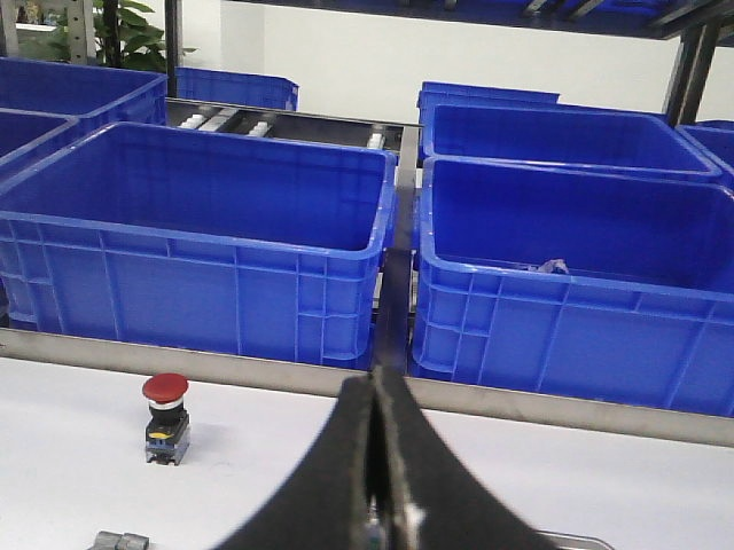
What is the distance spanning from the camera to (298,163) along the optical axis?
82.7cm

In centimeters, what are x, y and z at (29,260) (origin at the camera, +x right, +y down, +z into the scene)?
(-35.1, -0.1, 59.8)

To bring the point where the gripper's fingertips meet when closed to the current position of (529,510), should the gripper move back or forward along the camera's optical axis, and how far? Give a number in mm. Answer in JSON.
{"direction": "forward", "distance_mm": 381}

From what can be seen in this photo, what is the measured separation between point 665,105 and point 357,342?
6.278ft

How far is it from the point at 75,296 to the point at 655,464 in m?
0.63

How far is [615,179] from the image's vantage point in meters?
0.79

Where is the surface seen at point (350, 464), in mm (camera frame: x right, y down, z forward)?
(-2, 29, 80)

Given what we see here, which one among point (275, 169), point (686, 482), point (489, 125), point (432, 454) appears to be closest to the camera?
point (432, 454)

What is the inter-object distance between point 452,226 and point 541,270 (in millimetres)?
146

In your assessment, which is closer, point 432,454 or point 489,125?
point 432,454

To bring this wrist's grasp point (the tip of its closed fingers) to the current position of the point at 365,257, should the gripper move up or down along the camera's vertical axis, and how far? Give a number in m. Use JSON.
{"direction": "up", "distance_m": 0.037}

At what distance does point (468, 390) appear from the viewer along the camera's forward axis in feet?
1.99

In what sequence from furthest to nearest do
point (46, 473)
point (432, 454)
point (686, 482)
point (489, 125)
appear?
point (489, 125) → point (686, 482) → point (46, 473) → point (432, 454)

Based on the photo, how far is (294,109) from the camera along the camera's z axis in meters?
2.13

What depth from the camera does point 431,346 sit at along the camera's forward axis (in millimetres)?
601

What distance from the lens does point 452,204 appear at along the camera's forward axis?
2.736ft

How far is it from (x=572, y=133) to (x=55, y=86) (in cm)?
100.7

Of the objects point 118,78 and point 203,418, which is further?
point 118,78

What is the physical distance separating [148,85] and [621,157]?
88.5cm

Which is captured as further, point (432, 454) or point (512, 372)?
point (512, 372)

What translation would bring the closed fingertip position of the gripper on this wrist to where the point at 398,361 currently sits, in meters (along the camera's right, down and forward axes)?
(0.036, 0.079, 0.512)

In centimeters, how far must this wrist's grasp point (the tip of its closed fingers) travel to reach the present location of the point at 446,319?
47.1

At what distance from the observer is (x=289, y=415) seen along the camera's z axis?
1.942 feet

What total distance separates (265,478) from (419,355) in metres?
0.21

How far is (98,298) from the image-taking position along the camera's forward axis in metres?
0.62

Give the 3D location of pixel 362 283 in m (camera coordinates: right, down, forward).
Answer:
(0.000, 0.022, 0.571)

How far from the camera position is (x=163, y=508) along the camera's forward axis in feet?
1.53
